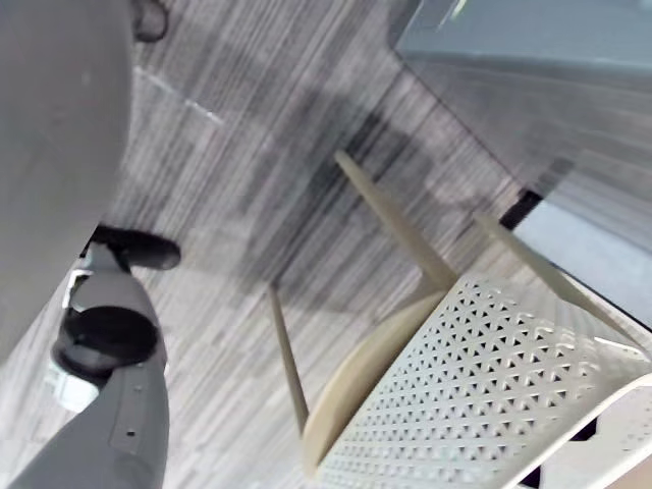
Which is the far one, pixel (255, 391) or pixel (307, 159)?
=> Pixel (255, 391)
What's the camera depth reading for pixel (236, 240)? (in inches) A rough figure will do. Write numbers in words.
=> Twenty-eight inches
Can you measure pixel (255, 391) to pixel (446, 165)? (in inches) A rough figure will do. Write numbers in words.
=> Thirty-three inches
